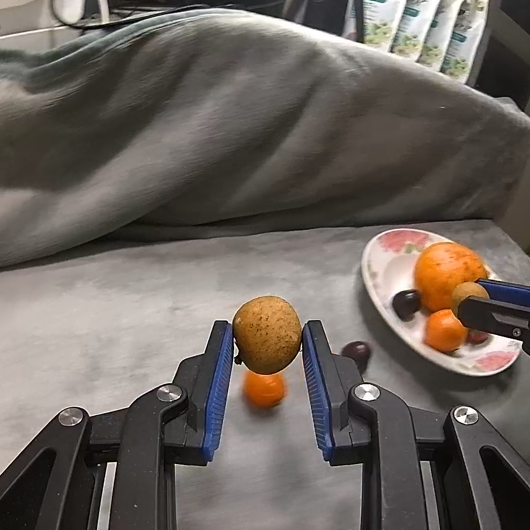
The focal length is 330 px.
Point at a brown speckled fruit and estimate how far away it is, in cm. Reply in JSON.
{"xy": [267, 326], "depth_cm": 11.7}
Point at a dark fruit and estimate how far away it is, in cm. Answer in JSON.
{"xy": [407, 301], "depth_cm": 25.6}
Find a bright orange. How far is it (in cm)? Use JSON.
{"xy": [442, 265], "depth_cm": 25.3}
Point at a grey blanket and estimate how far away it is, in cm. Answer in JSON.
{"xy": [201, 122], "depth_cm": 23.7}
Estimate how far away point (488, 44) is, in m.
1.04
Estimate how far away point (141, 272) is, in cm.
25.4
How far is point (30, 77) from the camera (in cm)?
15.8
